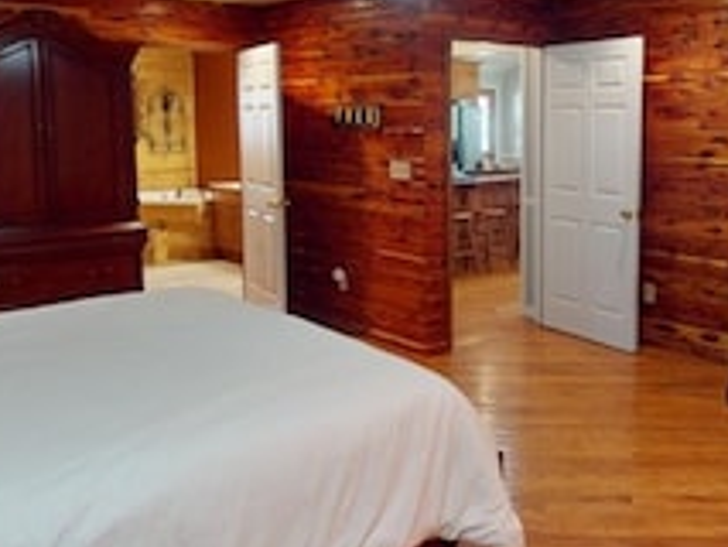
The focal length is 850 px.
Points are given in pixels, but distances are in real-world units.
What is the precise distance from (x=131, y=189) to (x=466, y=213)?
3137mm

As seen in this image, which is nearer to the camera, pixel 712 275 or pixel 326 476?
pixel 326 476

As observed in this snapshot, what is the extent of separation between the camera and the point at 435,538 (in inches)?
91.3

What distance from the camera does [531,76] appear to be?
542cm

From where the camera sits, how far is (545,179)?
543 cm

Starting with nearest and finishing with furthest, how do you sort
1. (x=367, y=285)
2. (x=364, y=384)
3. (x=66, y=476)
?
(x=66, y=476), (x=364, y=384), (x=367, y=285)

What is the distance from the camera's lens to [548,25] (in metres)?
5.23

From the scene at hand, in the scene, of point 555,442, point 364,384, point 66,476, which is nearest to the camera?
point 66,476

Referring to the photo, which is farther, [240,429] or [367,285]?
[367,285]

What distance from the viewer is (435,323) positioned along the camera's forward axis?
5027 mm

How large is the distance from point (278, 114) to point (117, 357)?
3.04 metres

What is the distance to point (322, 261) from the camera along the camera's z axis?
19.0 ft

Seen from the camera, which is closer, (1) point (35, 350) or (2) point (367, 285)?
(1) point (35, 350)

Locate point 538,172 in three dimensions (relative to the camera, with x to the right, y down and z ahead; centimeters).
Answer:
(120, -68, 548)

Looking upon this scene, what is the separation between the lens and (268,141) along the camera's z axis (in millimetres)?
5596

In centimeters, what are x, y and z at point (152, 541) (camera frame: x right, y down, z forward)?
(-39, 52, 183)

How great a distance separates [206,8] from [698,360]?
3.91 metres

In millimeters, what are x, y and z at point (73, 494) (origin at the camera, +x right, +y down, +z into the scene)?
(-536, 414, 1803)

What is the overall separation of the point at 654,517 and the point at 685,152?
244cm

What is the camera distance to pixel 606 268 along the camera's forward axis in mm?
5063

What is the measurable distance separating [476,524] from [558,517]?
835mm

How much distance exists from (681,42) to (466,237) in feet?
10.1

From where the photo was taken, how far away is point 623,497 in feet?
10.2
